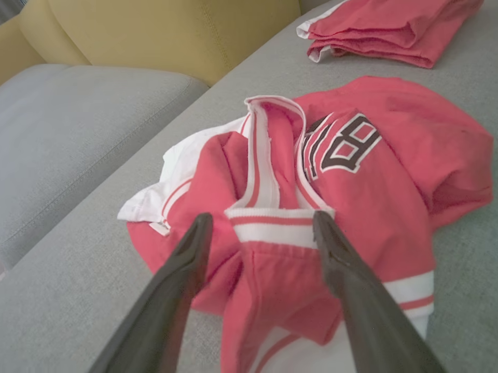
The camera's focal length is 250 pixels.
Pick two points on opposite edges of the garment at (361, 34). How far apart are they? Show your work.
Actual size: about 17.6 cm
Endpoints: (298, 34), (454, 34)
Size in pixels = 454 - 298 = 156 px
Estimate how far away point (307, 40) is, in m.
0.40
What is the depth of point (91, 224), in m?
0.29
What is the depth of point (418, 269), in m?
0.13
